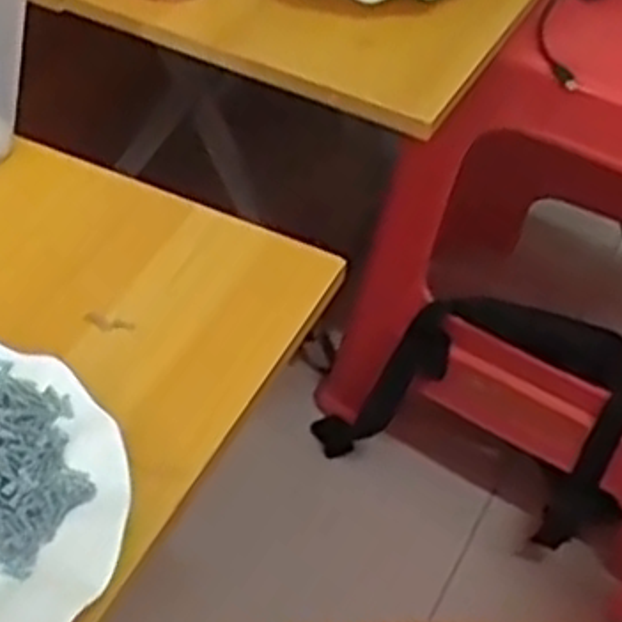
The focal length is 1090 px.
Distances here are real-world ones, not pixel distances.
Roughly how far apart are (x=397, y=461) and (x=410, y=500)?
40mm

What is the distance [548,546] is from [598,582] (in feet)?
0.166

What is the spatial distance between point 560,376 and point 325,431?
0.260 m

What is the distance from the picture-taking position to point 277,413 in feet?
3.666

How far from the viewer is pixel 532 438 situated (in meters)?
1.001

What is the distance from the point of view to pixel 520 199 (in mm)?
1363

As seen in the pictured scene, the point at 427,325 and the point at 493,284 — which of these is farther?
the point at 493,284

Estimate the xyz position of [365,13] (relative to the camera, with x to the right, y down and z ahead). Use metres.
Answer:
(0.039, -0.209, 0.763)

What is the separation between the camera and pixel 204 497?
103.1cm

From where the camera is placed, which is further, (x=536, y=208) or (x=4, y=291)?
(x=536, y=208)

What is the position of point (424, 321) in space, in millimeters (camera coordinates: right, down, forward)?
(101, 9, 1002)

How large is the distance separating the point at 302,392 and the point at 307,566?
0.622 feet

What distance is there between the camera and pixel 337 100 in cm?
72.2

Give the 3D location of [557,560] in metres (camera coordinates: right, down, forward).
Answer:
(0.223, 0.226, 1.041)

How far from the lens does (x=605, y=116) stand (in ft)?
2.639

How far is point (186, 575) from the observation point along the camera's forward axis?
100.1 cm

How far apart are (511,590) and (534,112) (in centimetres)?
45.6

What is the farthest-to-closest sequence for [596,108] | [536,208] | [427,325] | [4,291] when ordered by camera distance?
[536,208]
[427,325]
[596,108]
[4,291]

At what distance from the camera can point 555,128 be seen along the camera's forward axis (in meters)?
0.832

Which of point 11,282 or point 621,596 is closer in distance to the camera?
point 11,282

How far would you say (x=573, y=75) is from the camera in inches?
31.91

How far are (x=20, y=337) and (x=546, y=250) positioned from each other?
868mm

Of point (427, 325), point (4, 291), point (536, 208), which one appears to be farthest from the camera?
point (536, 208)
